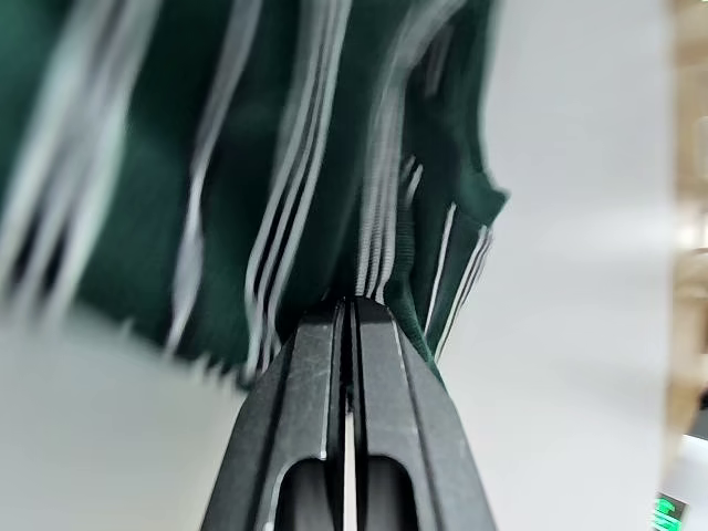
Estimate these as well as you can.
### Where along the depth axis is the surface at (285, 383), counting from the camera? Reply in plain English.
The surface at (285, 383) appears at a camera distance of 6.4 centimetres.

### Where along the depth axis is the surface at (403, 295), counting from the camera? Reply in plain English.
The surface at (403, 295) appears at a camera distance of 11.5 centimetres.

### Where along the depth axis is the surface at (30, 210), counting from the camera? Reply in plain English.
The surface at (30, 210) appears at a camera distance of 8.3 centimetres.

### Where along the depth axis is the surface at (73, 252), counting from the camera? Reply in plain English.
The surface at (73, 252) appears at a camera distance of 8.8 centimetres.

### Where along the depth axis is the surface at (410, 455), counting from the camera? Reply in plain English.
The surface at (410, 455) appears at a camera distance of 5.6 centimetres.

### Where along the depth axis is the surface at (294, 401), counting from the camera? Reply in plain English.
The surface at (294, 401) appears at a camera distance of 6.2 centimetres.

